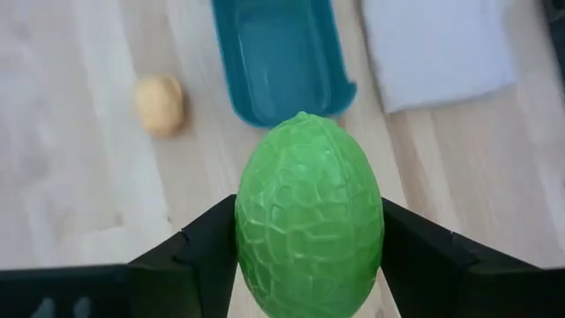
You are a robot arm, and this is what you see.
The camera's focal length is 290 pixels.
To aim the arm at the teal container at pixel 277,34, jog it 1.8 cm to the left and 7.9 cm up.
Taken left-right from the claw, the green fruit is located 0.3 cm to the left.
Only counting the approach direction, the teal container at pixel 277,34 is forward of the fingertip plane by 22.0 cm.
